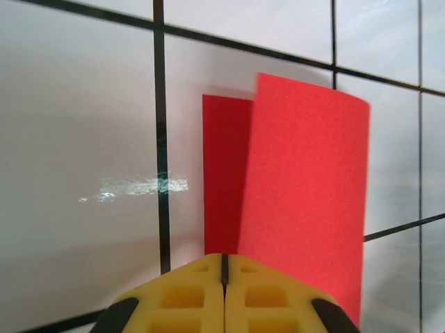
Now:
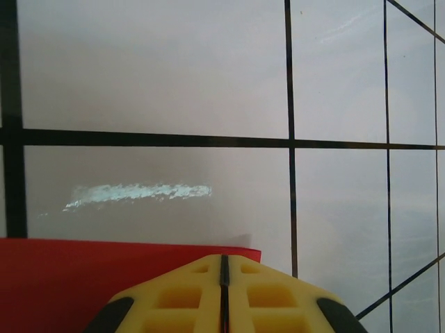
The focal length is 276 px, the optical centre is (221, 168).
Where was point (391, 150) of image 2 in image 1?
[423, 94]
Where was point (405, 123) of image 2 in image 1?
[439, 72]
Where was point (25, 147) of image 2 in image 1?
[165, 35]
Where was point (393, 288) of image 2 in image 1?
[423, 218]
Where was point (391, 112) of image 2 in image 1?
[424, 59]
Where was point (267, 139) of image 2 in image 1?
[315, 61]
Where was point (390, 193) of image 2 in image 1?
[421, 132]
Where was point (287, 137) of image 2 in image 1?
[331, 63]
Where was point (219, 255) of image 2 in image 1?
on the gripper
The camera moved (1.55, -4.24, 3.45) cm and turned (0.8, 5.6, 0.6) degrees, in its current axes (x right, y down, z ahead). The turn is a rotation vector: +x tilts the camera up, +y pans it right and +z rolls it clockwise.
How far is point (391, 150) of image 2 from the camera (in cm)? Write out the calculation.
Same point in image 1: (423, 94)
Lens distortion: small
Corrected for the turn = (423, 94) rotated by (-0.8, -5.6, -0.6) degrees = (383, 101)
Disparity in y = 101 - 150 = -49 px
Pixels from centre = 101 - 168 = -67 px
Depth = (focal length * move down - pixels from centre * move ahead) / disparity = (276 * (-4.24) - (-67) * 3.45) / (-49) = (-1170.24 - (-231.15)) / (-49) = -939.09 / (-49) = 19.2 cm
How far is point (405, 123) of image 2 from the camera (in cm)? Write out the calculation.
Same point in image 1: (439, 72)
Lens distortion: small
Corrected for the turn = (439, 72) rotated by (-0.8, -5.6, -0.6) degrees = (396, 81)
Disparity in y = 81 - 123 = -42 px
Pixels from centre = 81 - 168 = -87 px
Depth = (focal length * move down - pixels from centre * move ahead) / disparity = (276 * (-4.24) - (-87) * 3.45) / (-42) = (-1170.24 - (-300.15)) / (-42) = -870.09 / (-42) = 20.7 cm
